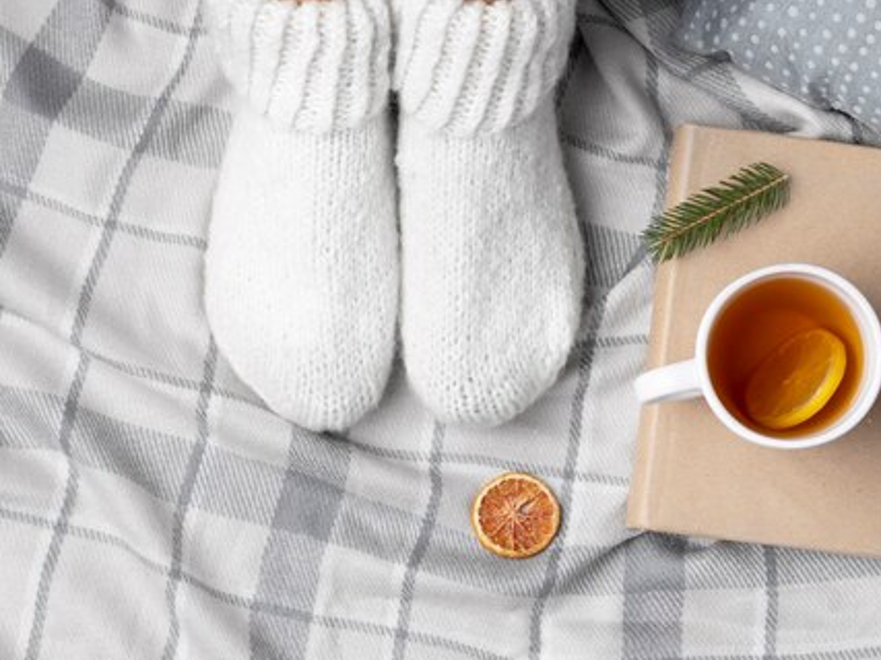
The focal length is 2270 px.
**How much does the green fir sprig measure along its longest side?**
8.0 cm

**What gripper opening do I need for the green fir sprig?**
2.6 cm

